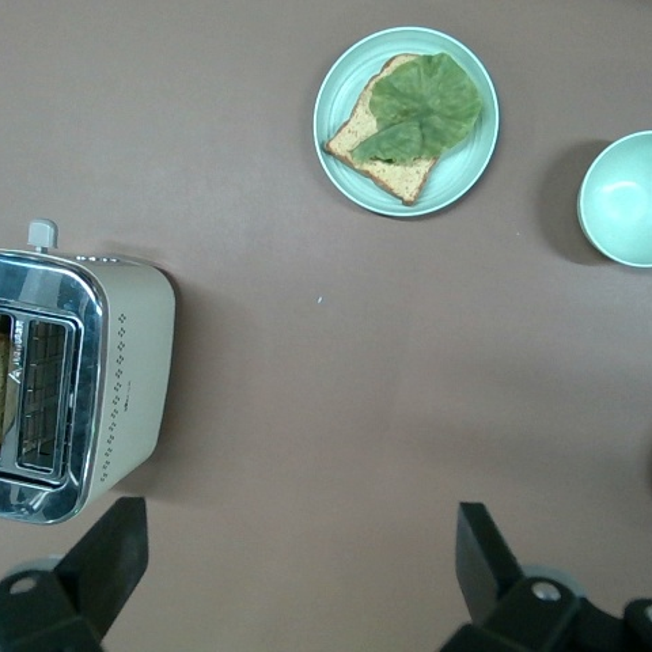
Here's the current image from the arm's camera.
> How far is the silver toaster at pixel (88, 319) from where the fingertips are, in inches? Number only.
14.6
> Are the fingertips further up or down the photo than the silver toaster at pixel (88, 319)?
down
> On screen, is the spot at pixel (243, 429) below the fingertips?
no
